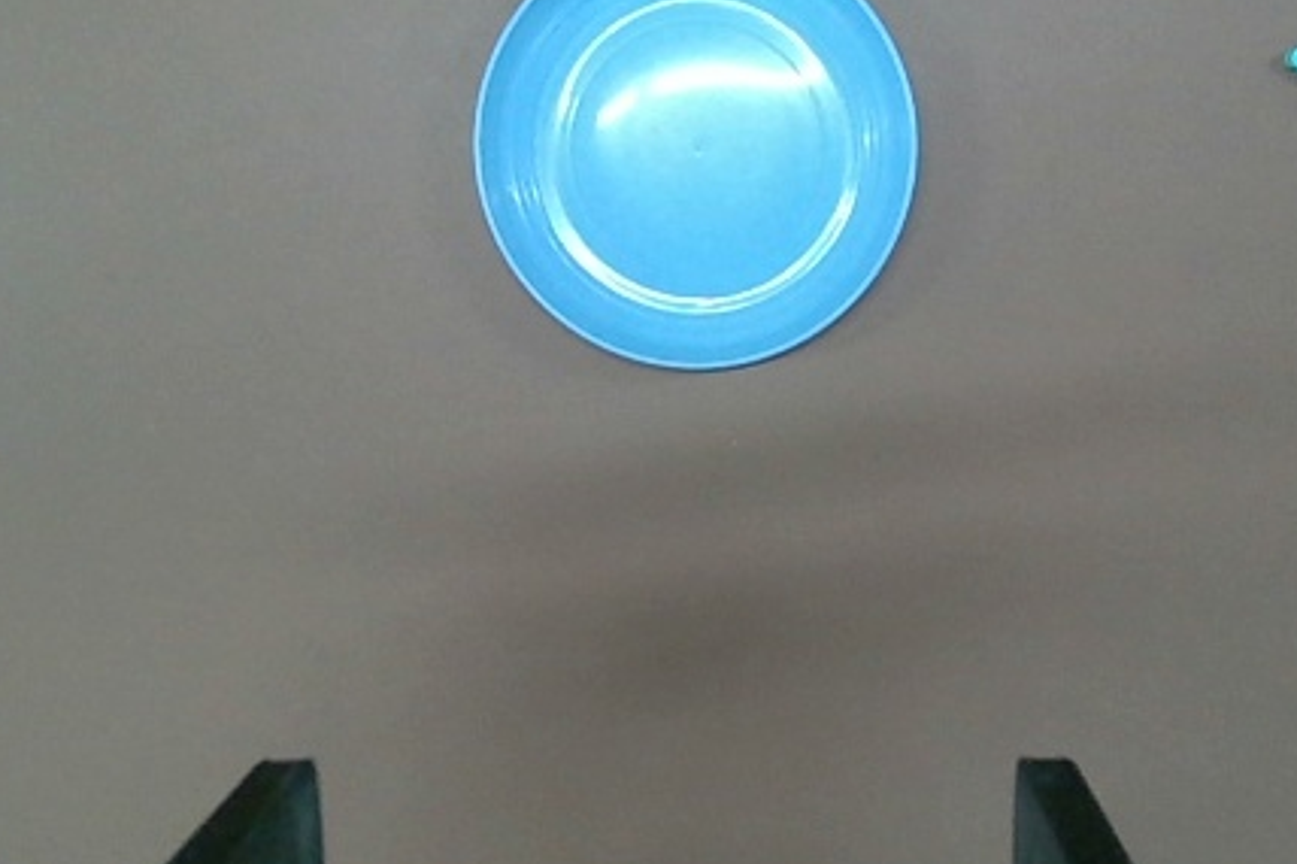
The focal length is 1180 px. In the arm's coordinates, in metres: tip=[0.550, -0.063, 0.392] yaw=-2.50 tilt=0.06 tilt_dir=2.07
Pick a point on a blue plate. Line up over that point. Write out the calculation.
Blue plate: at (698, 122)
Spot straight below the gripper: (731, 353)
Offset right in the picture ~ -0.013 m
Offset up in the picture ~ 0.105 m
Picture right, in the arm's axes = (cos(yaw), sin(yaw)) = (cos(-2.50), sin(-2.50)) = (-0.801, -0.598)
Picture up, in the arm's axes = (-sin(yaw), cos(yaw)) = (0.598, -0.801)
Move = offset right * picture right + offset up * picture up = -0.013 * (-0.801, -0.598) + 0.105 * (0.598, -0.801) = (0.073, -0.076) m
Target = tip + move = (0.550, -0.063) + (0.073, -0.076) = (0.623, -0.139) m
Distance to move = sqrt(0.073**2 + (-0.076)**2) = 0.105 m
Lined up to begin with (within 0.02 m)? 0.105 >= 0.02, so no
